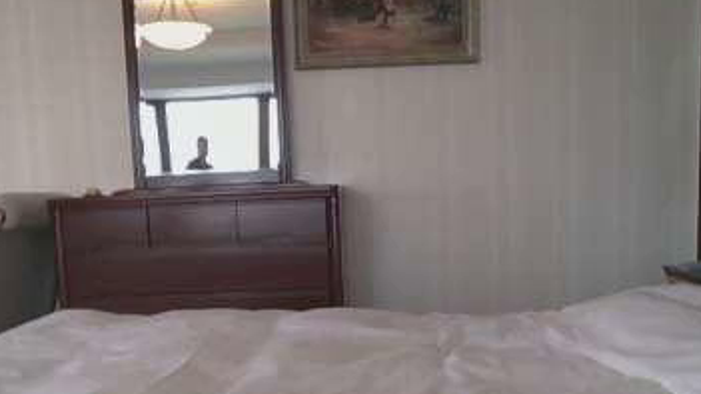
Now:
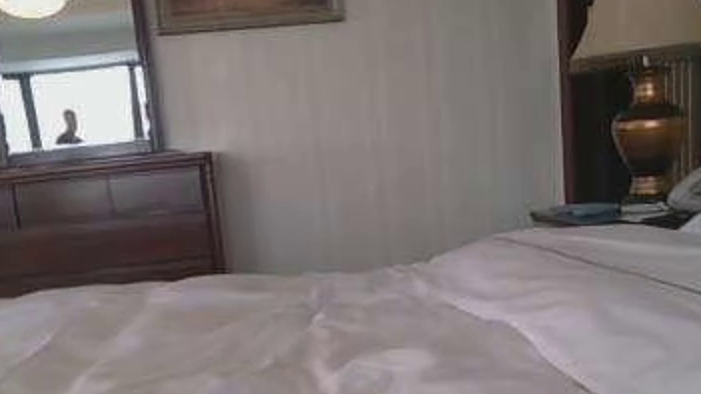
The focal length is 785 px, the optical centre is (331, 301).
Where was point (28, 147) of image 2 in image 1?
[160, 170]
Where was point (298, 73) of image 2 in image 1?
[429, 112]
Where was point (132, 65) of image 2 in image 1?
[266, 97]
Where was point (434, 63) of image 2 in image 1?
[568, 108]
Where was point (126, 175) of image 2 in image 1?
[254, 202]
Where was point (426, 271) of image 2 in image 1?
[560, 320]
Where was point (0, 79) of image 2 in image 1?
[143, 104]
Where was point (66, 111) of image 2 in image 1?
[200, 137]
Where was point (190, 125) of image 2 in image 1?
[319, 157]
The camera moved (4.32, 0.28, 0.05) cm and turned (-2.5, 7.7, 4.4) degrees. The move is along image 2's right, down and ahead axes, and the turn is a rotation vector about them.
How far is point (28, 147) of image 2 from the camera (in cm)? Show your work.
Same point in image 1: (160, 170)
Lens distortion: small
With the camera's turn undone = (160, 170) rotated by (2.5, -7.7, -4.4) degrees = (32, 147)
Shift in x = 32 - 28 = 4 px, too small to triangulate
Depth by eye ≈ 334.1 cm
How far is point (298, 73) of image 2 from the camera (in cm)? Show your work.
Same point in image 1: (429, 112)
Lens distortion: small
With the camera's turn undone = (429, 112) rotated by (2.5, -7.7, -4.4) degrees = (307, 74)
Shift in x = 307 - 298 = 9 px, too small to triangulate
Depth by eye ≈ 341.9 cm
